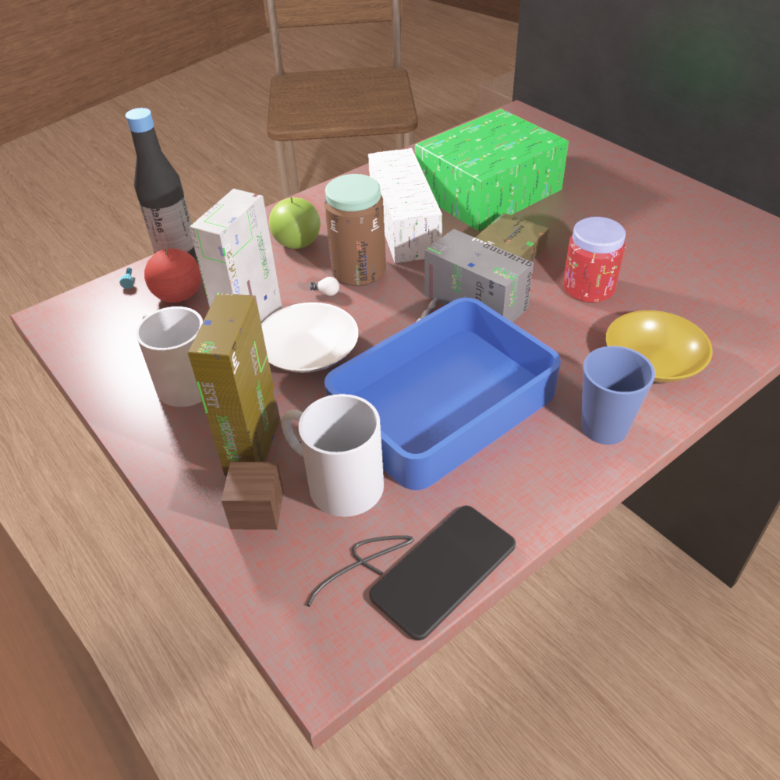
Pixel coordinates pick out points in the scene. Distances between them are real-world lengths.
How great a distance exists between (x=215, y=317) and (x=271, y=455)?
0.186m

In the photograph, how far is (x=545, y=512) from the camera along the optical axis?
30.65 inches

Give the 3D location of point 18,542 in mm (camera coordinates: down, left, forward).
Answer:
(354, 862, 1764)

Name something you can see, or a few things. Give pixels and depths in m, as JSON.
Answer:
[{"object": "cup", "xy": [608, 405], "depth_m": 0.788}, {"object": "mug", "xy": [341, 472], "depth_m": 0.732}]

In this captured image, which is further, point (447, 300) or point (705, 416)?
point (447, 300)

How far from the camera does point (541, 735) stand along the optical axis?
4.665 feet

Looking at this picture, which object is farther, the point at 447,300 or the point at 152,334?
the point at 447,300

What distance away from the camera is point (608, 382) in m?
0.845

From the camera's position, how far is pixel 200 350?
2.289ft

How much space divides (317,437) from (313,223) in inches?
16.28

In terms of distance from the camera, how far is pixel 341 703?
2.123 feet

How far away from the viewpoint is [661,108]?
3.975 ft

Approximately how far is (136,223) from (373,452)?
2256 millimetres

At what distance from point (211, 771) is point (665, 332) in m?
1.116

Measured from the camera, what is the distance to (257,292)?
94.3 centimetres

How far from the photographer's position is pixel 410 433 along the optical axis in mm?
857

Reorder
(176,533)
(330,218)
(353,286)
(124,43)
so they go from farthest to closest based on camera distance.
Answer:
(124,43) > (353,286) > (330,218) > (176,533)

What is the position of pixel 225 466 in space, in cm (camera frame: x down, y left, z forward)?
(8.2, 17.6, 81.4)
